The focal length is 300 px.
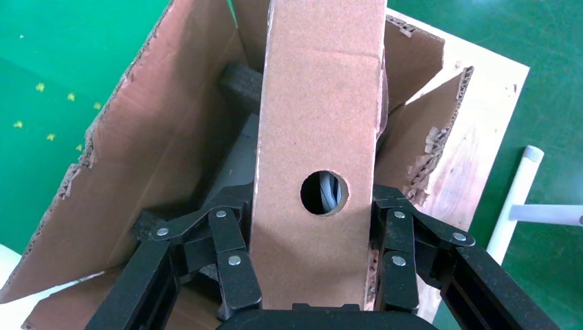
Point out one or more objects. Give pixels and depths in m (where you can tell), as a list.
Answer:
- carton [137, 171]
- box [320, 117]: 0.122 m

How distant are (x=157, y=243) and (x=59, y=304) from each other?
0.287m

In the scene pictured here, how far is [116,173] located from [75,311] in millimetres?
140

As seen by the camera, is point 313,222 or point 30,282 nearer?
point 313,222

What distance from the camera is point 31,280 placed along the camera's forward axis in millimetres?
265

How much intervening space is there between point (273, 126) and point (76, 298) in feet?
1.065

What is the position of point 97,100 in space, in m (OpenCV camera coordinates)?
(-0.315, -0.110, 0.478)

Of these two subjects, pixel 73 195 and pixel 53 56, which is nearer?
pixel 73 195

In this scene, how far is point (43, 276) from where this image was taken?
0.912 ft

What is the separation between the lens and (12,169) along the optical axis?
47.2 centimetres

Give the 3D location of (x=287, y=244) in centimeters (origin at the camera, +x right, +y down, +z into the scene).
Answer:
(-0.2, 3.1, 12.1)

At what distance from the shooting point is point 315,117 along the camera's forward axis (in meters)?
0.122

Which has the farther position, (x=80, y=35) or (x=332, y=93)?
(x=80, y=35)

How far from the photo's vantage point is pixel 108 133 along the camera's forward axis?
266 millimetres

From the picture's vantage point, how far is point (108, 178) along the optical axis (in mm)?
294

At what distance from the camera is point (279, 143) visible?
0.398 ft

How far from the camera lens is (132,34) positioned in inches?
18.98

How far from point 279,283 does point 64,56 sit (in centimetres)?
56.0
